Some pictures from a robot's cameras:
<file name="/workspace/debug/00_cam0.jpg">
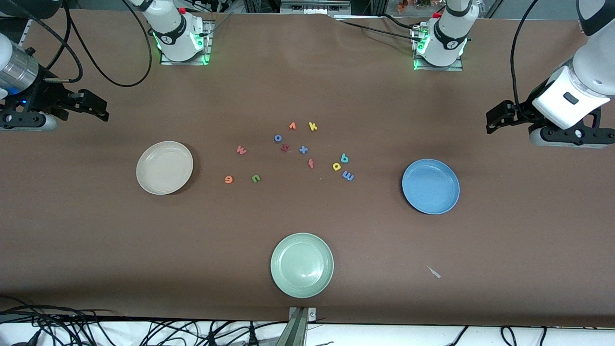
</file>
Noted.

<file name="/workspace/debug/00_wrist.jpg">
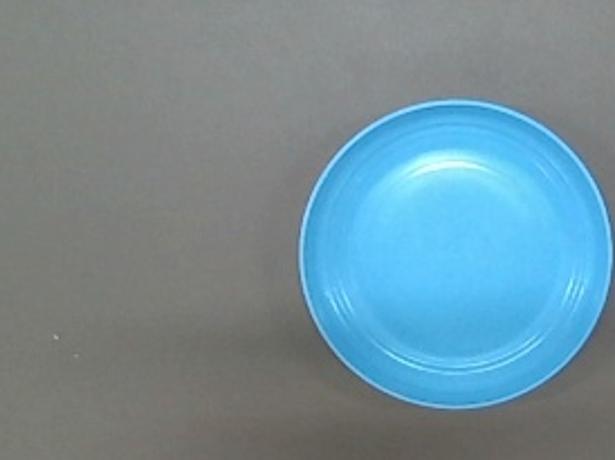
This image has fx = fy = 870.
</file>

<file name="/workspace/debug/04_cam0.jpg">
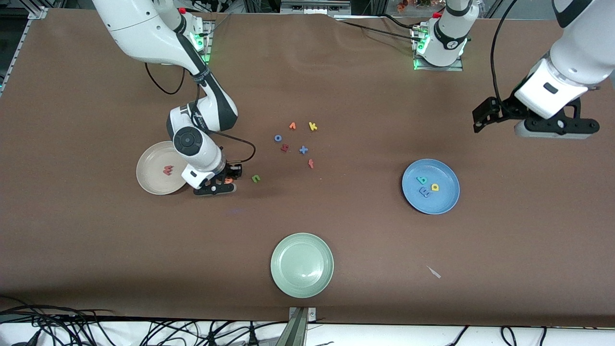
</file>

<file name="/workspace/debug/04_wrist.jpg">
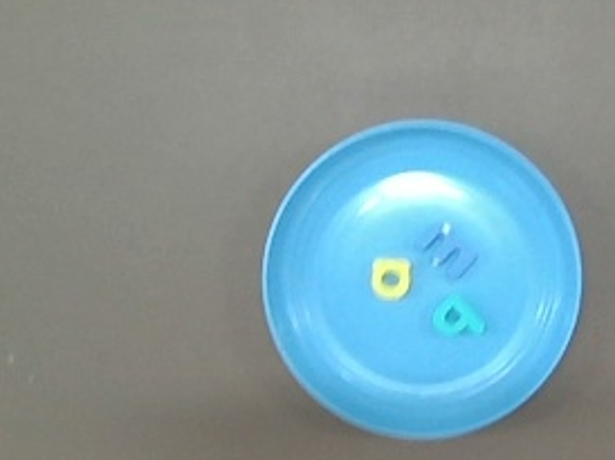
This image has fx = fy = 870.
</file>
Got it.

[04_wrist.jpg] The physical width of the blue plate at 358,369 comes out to 0.20 metres.
